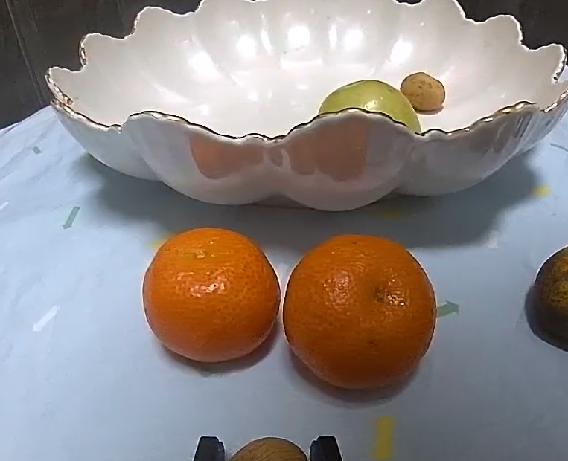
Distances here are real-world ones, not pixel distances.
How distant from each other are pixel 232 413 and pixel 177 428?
0.059 ft

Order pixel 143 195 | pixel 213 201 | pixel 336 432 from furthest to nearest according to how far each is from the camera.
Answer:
pixel 143 195, pixel 213 201, pixel 336 432

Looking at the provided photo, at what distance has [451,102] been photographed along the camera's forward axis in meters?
0.28

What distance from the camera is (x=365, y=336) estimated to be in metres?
0.12

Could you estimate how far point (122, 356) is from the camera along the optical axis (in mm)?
150

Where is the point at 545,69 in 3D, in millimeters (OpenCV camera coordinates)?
(143, -98, 216)

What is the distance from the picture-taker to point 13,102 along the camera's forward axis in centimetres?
39.4

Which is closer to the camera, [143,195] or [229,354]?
[229,354]

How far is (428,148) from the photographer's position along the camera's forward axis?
0.15 meters

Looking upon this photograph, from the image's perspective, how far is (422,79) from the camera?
263 millimetres

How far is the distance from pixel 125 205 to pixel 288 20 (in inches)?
8.52

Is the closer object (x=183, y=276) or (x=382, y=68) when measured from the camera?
(x=183, y=276)

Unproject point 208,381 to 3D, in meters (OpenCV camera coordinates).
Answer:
(-0.024, 0.048, 0.140)

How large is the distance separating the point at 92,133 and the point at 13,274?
80 mm

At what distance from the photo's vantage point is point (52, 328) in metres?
0.16

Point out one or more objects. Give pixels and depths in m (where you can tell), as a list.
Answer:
- white scalloped bowl (242,53): 0.335 m
- green fruit (368,104)

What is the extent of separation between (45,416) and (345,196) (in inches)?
5.12

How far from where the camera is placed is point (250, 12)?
0.34 meters
